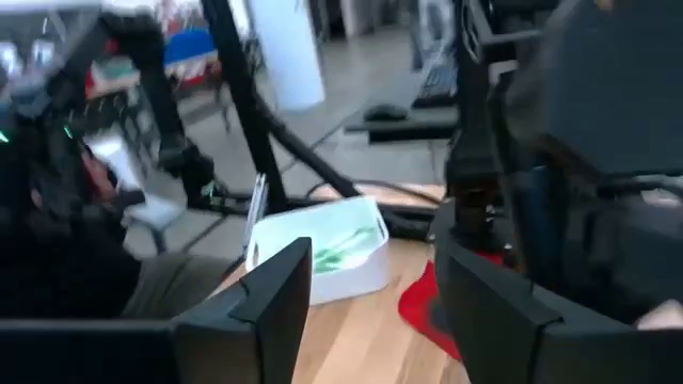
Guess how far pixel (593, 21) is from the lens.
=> About 0.114 m
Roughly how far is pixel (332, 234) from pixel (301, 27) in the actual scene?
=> About 3.659 m
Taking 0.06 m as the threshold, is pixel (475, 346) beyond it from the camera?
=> Yes
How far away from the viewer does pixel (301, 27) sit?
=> About 3.682 m
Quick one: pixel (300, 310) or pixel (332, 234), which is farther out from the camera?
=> Pixel (332, 234)
